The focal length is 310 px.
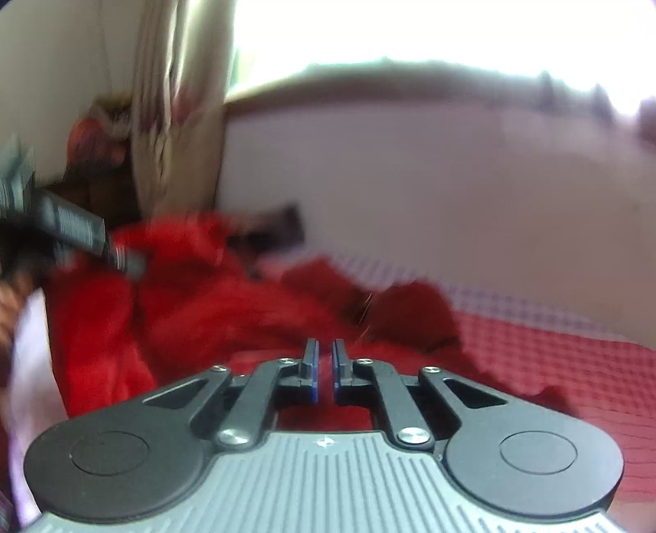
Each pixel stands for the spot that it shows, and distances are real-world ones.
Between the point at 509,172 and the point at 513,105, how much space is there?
11.1 centimetres

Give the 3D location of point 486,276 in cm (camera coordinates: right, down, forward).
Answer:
(26.1, -0.3, 46.1)

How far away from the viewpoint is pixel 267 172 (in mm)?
728

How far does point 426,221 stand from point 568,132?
0.982 feet

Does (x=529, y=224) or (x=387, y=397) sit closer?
(x=387, y=397)

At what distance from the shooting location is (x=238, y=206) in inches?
32.52

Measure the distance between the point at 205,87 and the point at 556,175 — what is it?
911mm

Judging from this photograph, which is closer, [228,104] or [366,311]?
[366,311]

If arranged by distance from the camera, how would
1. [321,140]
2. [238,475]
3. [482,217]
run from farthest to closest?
[321,140], [482,217], [238,475]

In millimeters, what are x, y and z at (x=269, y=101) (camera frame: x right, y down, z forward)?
(-153, -443, 664)

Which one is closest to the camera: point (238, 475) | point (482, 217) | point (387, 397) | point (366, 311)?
point (238, 475)

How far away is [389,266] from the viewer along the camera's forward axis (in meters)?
0.587

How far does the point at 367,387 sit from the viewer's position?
0.280ft

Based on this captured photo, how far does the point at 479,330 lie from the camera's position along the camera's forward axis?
0.398 m

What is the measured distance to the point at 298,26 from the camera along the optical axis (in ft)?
2.052

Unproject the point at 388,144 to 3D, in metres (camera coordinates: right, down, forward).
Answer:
(0.109, -0.248, 0.520)

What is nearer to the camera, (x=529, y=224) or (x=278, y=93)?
(x=529, y=224)

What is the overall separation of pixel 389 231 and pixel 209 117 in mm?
650

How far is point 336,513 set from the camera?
38 mm

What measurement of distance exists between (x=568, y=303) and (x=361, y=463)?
491 mm

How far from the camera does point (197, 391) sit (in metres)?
0.074

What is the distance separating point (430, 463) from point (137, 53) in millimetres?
1195

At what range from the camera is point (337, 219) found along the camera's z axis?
63.8cm
